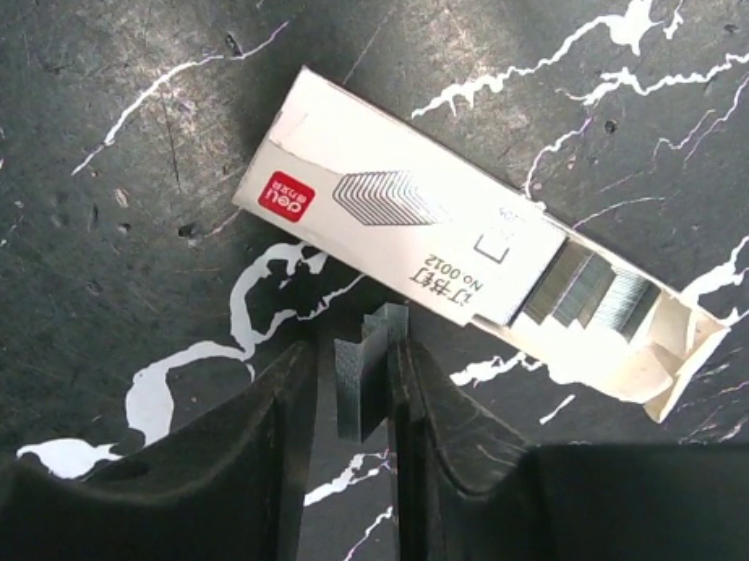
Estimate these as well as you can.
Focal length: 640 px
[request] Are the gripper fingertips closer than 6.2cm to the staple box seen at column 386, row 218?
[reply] Yes
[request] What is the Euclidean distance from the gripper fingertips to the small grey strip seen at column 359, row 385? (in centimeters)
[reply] 1.1cm
